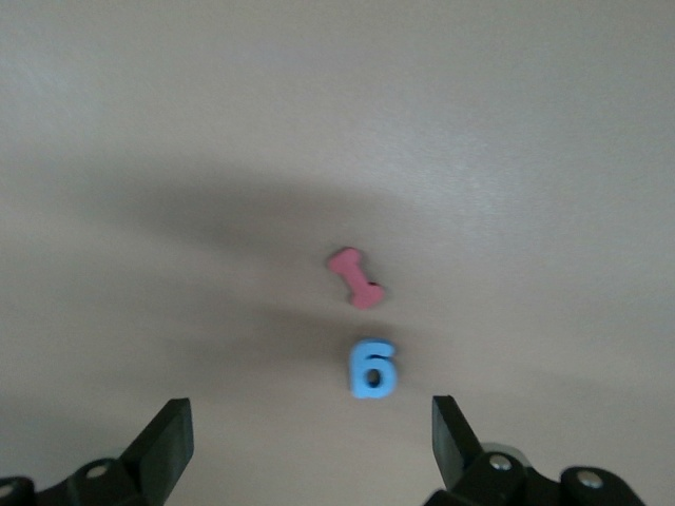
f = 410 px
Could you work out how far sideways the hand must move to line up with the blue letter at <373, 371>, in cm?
right 3.1 cm

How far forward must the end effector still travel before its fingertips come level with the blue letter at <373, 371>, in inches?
about 2.5 in

